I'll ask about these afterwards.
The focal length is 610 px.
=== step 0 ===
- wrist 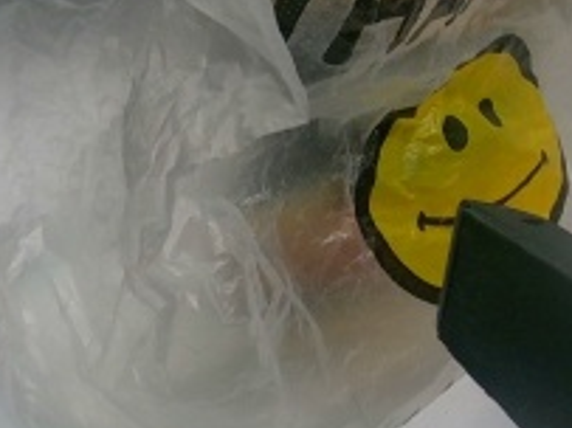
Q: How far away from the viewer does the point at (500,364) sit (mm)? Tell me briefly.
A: About 97 mm from the camera.
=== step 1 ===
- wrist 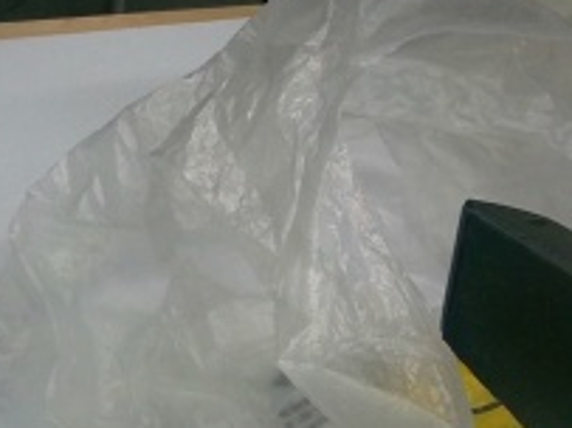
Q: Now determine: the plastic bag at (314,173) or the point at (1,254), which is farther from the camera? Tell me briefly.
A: I'd go with the point at (1,254).
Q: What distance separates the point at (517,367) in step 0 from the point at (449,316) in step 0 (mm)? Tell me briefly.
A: Close to 17 mm.
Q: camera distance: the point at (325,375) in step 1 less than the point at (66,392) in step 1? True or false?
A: True
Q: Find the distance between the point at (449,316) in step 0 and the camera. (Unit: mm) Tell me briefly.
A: Close to 109 mm.
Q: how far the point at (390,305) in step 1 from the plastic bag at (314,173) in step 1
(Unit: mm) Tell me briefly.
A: They're about 40 mm apart.
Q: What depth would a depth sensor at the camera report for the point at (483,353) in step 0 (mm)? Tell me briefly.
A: The camera is 100 mm from the point at (483,353) in step 0.
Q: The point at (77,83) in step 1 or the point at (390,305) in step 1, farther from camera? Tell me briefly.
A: Looks like the point at (77,83) in step 1.
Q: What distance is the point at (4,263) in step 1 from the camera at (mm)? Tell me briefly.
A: Its depth is about 260 mm.
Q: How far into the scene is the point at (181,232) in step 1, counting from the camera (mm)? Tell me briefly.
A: 183 mm, roughly.
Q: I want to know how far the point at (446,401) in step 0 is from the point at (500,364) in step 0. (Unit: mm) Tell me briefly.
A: Somewhere around 175 mm.
